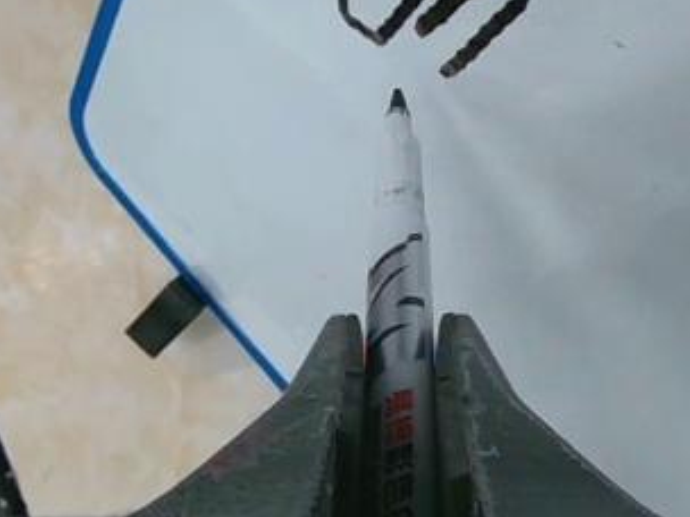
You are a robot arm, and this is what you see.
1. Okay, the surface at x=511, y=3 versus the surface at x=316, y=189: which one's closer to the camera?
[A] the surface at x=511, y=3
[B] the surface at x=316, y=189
[A] the surface at x=511, y=3
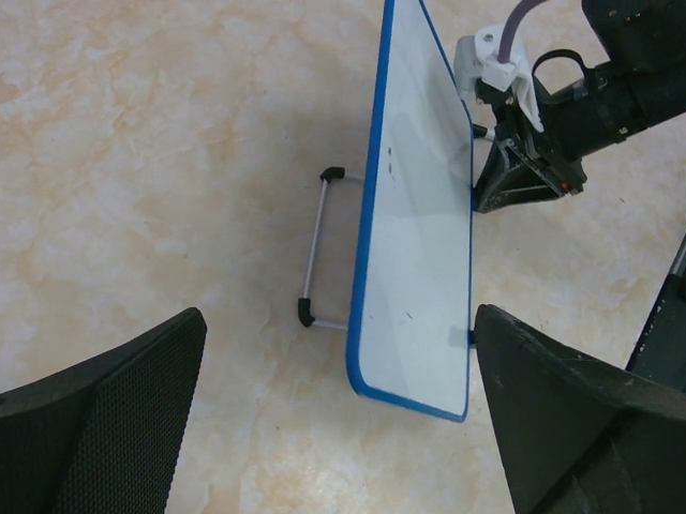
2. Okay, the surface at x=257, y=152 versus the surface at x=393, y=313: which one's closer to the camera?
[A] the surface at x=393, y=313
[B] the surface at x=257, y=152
[A] the surface at x=393, y=313
